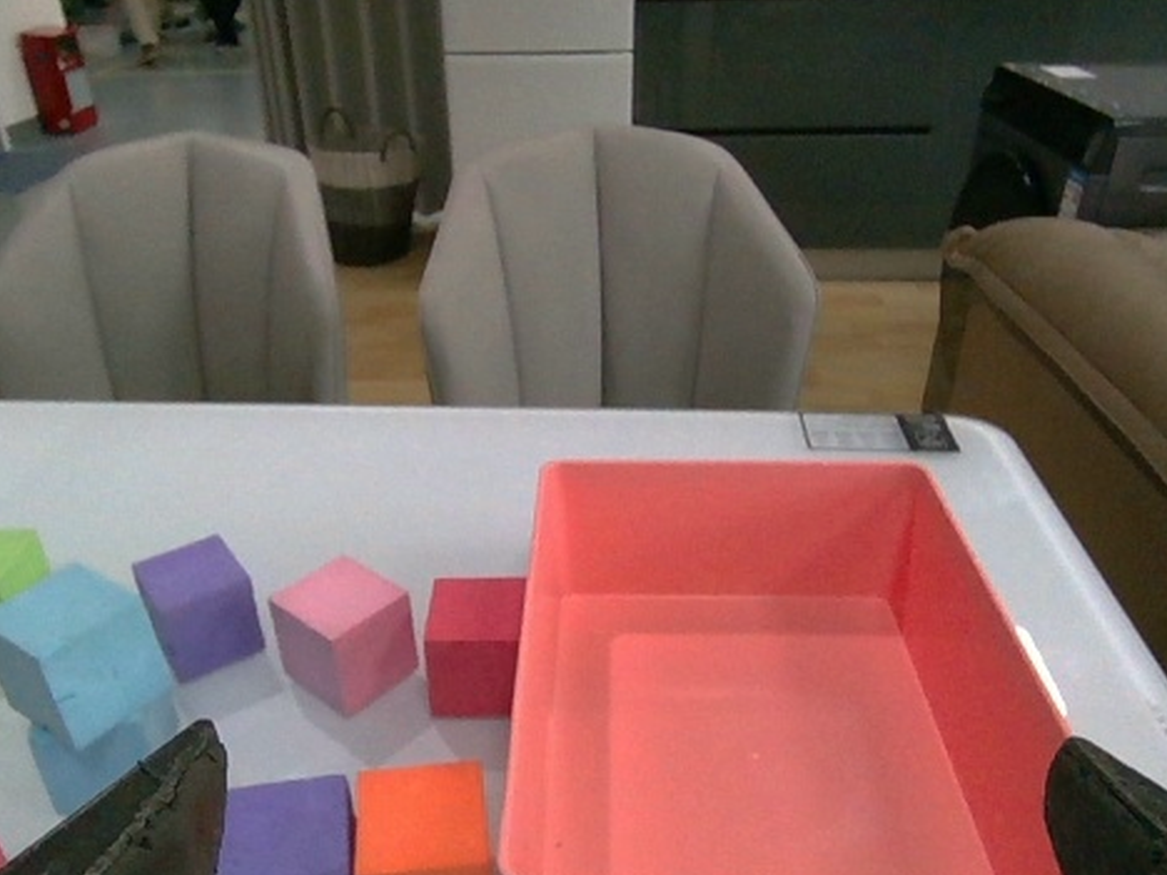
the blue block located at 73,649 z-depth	48.5cm
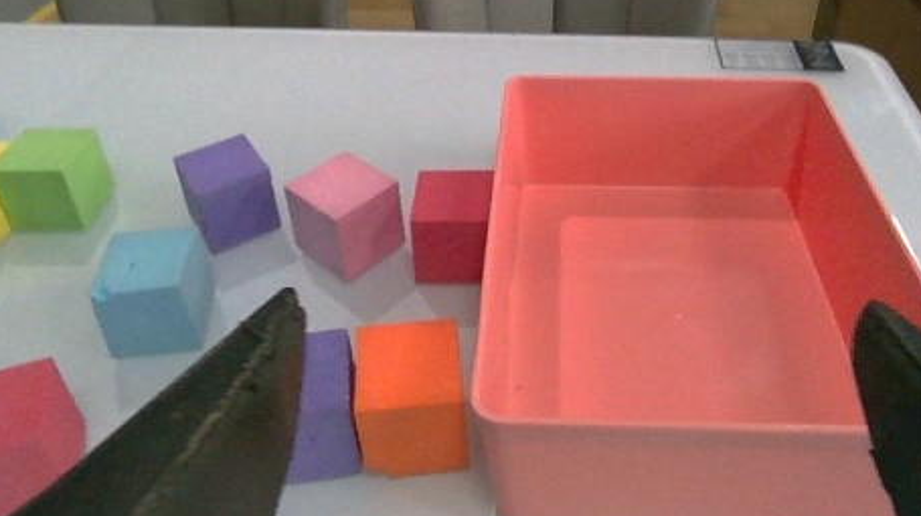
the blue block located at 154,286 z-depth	50.6cm
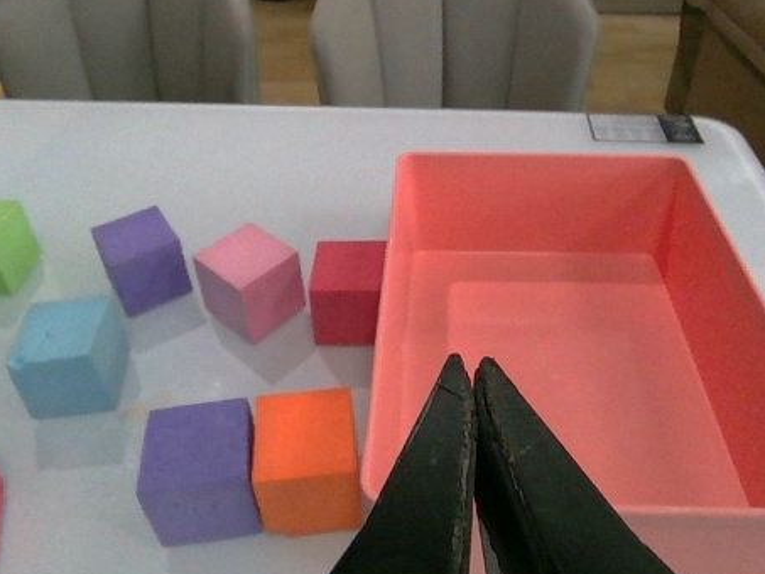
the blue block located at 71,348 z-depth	45.4cm
